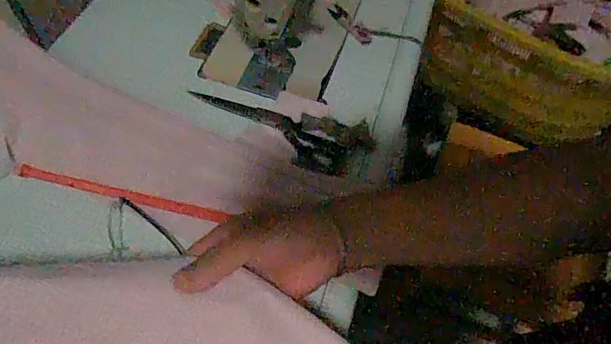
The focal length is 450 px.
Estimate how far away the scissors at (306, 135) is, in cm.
58.2
